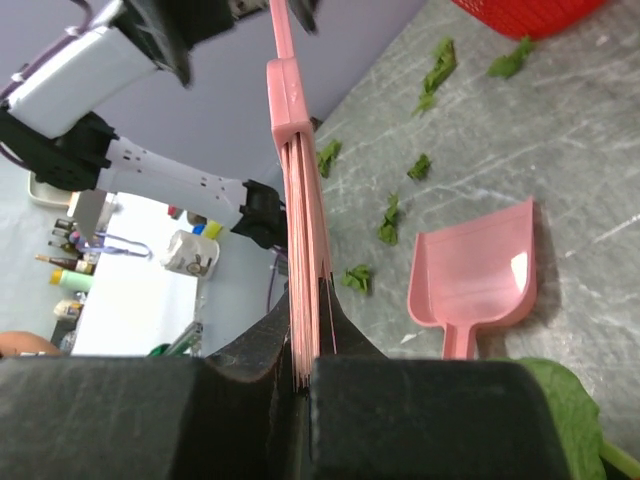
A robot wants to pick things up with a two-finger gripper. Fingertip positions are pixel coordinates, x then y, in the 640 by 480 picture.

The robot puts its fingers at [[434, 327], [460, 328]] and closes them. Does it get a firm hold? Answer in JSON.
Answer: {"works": false, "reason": "too_narrow"}

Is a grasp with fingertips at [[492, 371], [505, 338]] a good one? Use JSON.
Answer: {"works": false, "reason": "slips"}

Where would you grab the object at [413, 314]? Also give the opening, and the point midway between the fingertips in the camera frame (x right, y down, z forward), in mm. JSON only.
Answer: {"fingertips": [[441, 342], [453, 313]], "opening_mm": 33, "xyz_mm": [125, 94, 408]}

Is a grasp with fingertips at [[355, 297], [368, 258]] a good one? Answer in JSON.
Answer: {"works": true}

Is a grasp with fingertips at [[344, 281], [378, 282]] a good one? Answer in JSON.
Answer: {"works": true}

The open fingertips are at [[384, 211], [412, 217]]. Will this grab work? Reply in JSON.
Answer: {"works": true}

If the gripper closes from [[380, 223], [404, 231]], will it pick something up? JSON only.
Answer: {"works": true}

